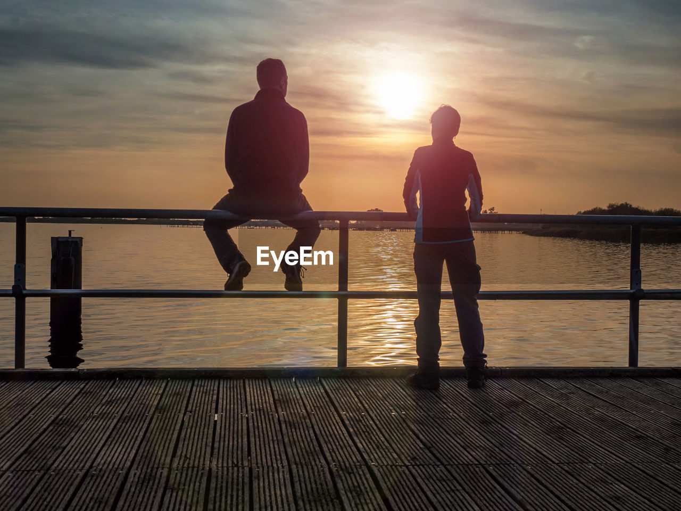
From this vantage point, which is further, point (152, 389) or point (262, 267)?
point (262, 267)

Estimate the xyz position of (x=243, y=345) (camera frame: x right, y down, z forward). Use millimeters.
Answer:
(-2247, 2075, 16297)

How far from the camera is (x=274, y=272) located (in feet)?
16.2

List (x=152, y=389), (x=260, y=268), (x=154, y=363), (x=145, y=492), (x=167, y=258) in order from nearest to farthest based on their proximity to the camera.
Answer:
(x=145, y=492)
(x=152, y=389)
(x=260, y=268)
(x=154, y=363)
(x=167, y=258)

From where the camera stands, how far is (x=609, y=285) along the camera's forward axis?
29.4m

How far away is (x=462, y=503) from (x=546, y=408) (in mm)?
1508

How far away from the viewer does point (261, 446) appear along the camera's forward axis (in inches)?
120

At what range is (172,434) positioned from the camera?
3215 mm

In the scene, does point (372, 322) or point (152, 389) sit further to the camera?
point (372, 322)

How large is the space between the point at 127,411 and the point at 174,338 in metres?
13.6

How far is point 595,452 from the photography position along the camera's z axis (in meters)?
3.04

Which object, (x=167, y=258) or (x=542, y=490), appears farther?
(x=167, y=258)

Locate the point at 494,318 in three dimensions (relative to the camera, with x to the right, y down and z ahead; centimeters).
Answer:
(463, 188, 2119)

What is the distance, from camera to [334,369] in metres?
4.51

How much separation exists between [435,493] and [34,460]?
160 centimetres

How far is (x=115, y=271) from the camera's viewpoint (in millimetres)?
36156

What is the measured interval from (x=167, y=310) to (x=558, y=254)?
4261cm

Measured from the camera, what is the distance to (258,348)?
52.2ft

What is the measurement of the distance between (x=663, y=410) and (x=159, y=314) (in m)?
18.5

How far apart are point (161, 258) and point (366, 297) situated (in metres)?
45.5

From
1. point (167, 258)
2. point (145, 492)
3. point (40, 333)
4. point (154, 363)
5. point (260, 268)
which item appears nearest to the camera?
point (145, 492)

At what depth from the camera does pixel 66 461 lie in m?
2.82

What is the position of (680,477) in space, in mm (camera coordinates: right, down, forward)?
(1319, 861, 2730)
